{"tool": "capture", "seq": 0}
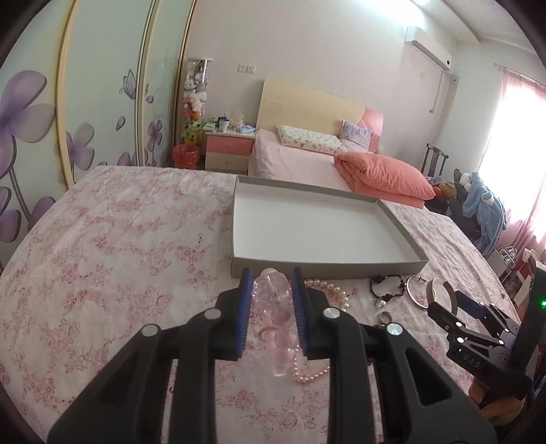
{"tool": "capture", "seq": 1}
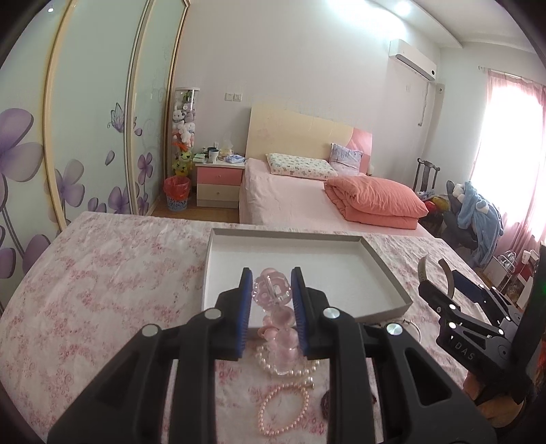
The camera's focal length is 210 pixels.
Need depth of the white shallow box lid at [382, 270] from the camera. That's 0.36 m.
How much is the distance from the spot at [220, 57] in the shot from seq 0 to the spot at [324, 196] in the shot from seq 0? Roughly 2.07 m in a straight line.
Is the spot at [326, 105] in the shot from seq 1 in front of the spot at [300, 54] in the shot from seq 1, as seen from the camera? no
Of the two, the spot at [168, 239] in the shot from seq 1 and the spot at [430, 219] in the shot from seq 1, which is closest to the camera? Should be the spot at [168, 239] in the shot from seq 1.
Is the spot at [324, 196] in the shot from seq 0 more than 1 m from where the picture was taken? no
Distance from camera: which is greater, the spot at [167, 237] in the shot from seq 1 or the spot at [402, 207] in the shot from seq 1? The spot at [402, 207] in the shot from seq 1 is further away.
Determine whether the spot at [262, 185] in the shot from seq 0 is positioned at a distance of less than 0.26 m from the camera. no
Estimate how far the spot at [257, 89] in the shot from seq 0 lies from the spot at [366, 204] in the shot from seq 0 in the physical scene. Around 1.97 m, point to point.
